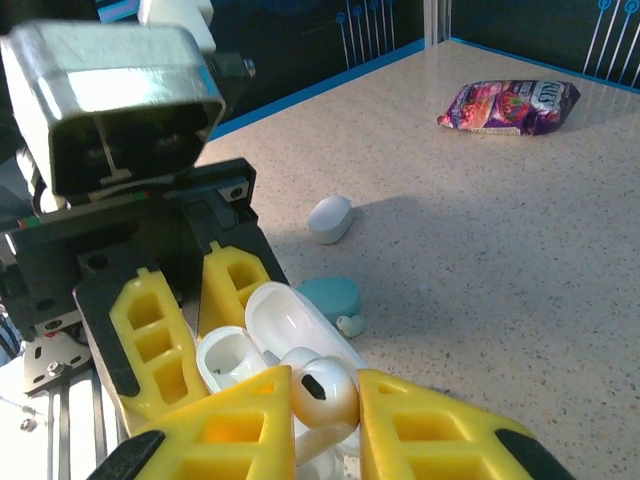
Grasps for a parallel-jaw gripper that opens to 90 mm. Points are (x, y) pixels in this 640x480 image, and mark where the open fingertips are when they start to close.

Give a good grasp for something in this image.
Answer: [[304, 217], [366, 228]]

